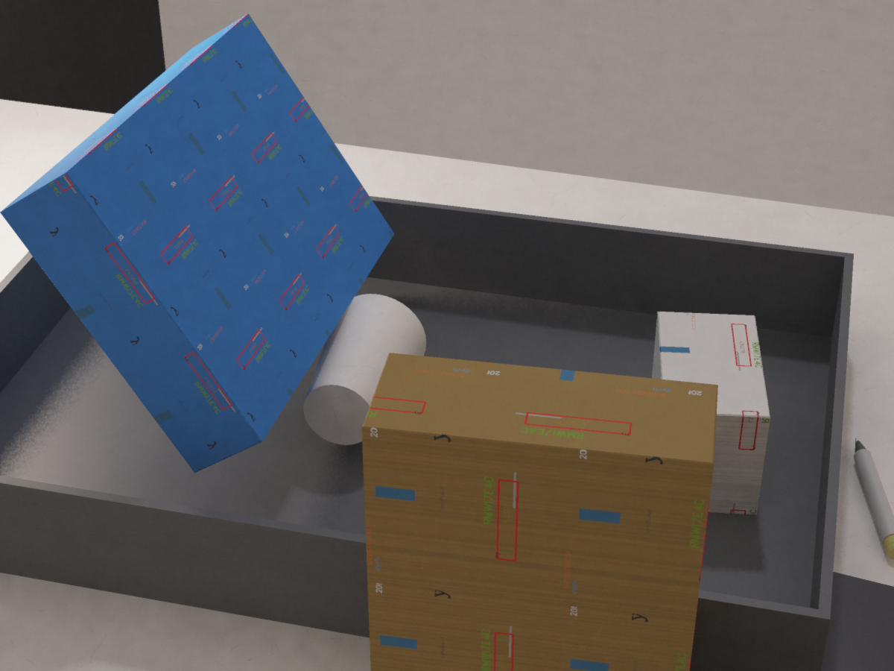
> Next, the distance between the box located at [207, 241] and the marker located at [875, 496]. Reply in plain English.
Around 46.8 centimetres, point to point.
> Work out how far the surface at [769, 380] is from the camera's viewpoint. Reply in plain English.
Roughly 117.6 centimetres from the viewpoint.
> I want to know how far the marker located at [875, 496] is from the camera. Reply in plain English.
The depth is 105.2 centimetres.
